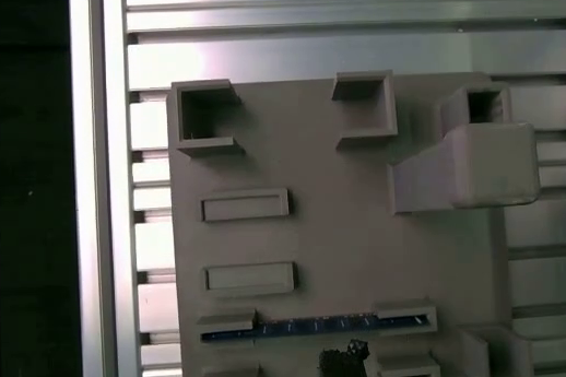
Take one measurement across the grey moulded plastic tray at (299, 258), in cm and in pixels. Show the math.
Actual span ≈ 21.5 cm
Edges: (175, 246), (504, 229)
Span in the image = √((504 - 175)² + (246 - 229)²) = 329 px
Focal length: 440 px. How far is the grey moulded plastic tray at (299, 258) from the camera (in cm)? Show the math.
Depth = focal length · actual span / span in the image = 440 · 21.5 / 329 = 28.8 cm
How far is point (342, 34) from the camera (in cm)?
29.2
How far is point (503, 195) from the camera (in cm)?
14.5
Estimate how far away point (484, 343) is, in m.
0.25
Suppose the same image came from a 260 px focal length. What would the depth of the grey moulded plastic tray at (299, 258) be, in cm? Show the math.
Depth = focal length · actual span / span in the image = 260 · 21.5 / 329 = 17.0 cm
